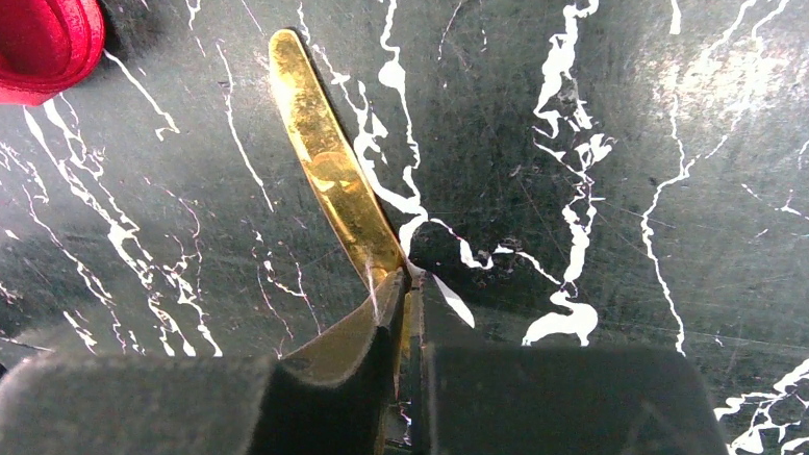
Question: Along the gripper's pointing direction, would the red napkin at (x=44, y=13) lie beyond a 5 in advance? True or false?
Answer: false

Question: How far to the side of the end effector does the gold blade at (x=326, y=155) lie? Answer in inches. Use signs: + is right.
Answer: -0.9

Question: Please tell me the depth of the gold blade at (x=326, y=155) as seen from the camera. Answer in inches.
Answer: 5.2

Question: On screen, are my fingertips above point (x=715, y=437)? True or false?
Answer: true

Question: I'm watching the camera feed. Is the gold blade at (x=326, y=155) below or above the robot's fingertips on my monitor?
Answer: above

